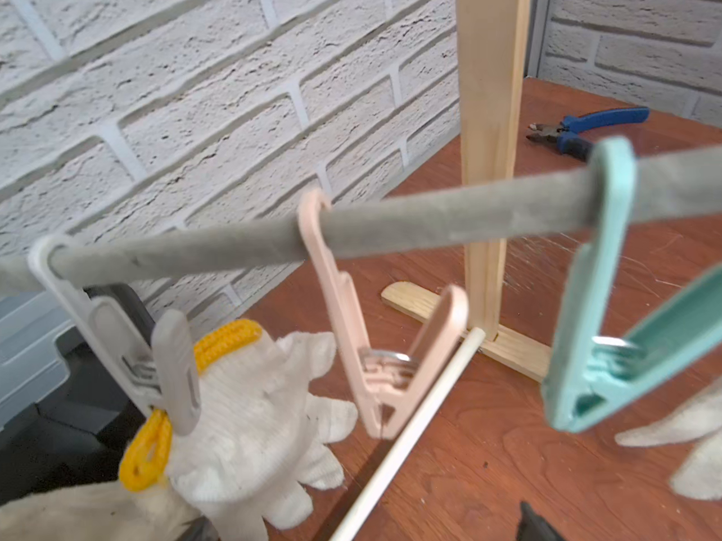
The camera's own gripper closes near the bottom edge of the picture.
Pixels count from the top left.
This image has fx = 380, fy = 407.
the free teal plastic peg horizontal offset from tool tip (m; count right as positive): 0.058
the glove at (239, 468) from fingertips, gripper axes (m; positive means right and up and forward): [-0.065, -0.058, 0.073]
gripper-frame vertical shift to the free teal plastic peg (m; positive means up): 0.033
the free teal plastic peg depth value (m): 0.096
